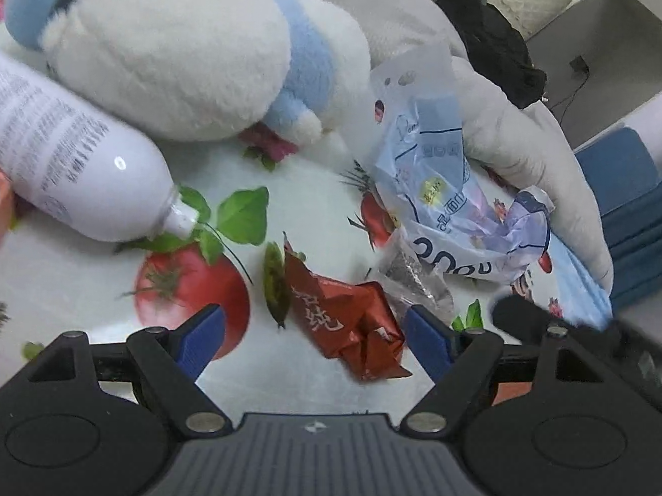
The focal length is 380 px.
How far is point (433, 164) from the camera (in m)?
0.357
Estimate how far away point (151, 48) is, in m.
0.135
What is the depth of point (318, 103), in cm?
24.3
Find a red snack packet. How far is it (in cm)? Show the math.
Position in the image: (352, 324)
Edge pixels: (310, 336), (379, 285)
Span in the image = √((379 - 310)² + (336 - 285)²) = 86 px
Real span ≈ 5.3 cm
Distance = focal length × real span / span in the image = 380 × 5.3 / 86 = 23.4 cm
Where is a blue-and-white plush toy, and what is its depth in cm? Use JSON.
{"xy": [174, 41], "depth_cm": 13.9}
